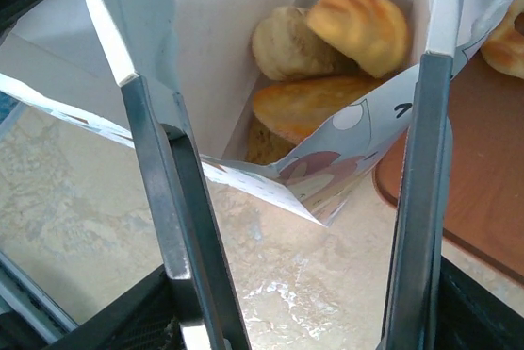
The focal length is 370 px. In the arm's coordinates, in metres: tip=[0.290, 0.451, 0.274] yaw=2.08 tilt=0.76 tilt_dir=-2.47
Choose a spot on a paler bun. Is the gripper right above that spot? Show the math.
Paler bun: pixel (284, 44)
Going straight down, the gripper lands at: (350, 252)
Gap right in the image ≈ -0.041 m
Gap up in the image ≈ 0.159 m
Image right, in the arm's axes = (cos(yaw), sin(yaw)) = (cos(2.08), sin(2.08)) = (-0.487, 0.873)
Image up, in the arm's axes = (-sin(yaw), cos(yaw)) = (-0.873, -0.487)
Move = gap right × image right + gap up × image up = -0.041 × (-0.487, 0.873) + 0.159 × (-0.873, -0.487) = (-0.119, -0.113) m
Target = tip + move = (0.290, 0.451) + (-0.119, -0.113) = (0.171, 0.338) m
Length of the move = √((-0.119)² + (-0.113)²) = 0.164 m
Lined up (within 0.02 m)? 0.164 ≥ 0.02, so no
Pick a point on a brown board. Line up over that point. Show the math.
Brown board: pixel (507, 195)
Going straight down, the gripper lands at: (350, 252)
Gap right in the image ≈ 0.144 m
Gap up in the image ≈ 0.048 m
Image right, in the arm's axes = (cos(yaw), sin(yaw)) = (cos(2.08), sin(2.08)) = (-0.487, 0.873)
Image up, in the arm's axes = (-sin(yaw), cos(yaw)) = (-0.873, -0.487)
Move = gap right × image right + gap up × image up = 0.144 × (-0.487, 0.873) + 0.048 × (-0.873, -0.487) = (-0.112, 0.102) m
Target = tip + move = (0.290, 0.451) + (-0.112, 0.102) = (0.178, 0.553) m
Length of the move = √((-0.112)² + 0.102²) = 0.151 m
Lined up before moving (within 0.02 m)? 0.151 ≥ 0.02, so no
